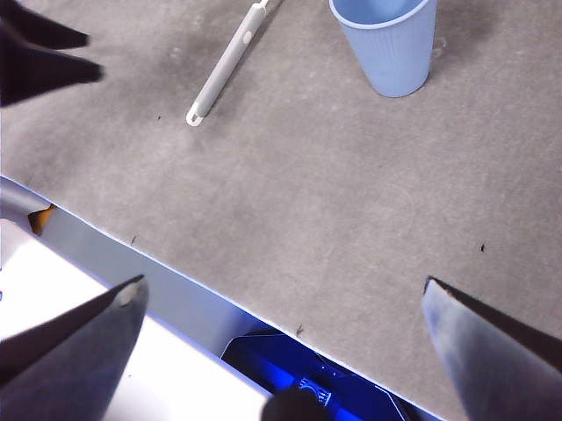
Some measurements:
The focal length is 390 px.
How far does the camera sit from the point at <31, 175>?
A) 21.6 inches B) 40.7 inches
A)

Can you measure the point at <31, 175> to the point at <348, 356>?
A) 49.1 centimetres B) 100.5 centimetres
A)

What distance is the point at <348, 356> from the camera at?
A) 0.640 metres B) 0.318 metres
B)

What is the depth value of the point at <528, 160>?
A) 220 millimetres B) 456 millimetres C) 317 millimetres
C)

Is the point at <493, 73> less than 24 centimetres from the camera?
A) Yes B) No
B)

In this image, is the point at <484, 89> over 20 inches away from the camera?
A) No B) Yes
A)

